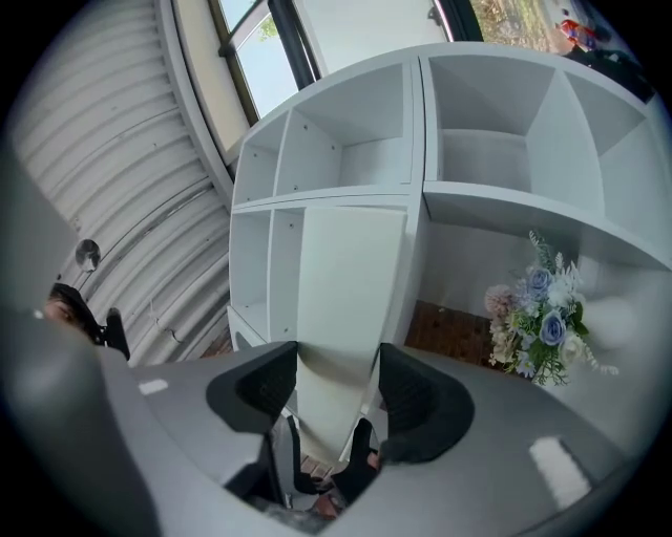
From the lens, the spot at (249, 174) is about 515 mm away.
The real-world distance between the spot at (213, 237) and the spot at (330, 157) is approximately 1347 mm.
The distance from the spot at (257, 291) to the spot at (249, 174) is 490 mm.
The spot at (205, 189) and the spot at (285, 227) are 1378 mm apart.
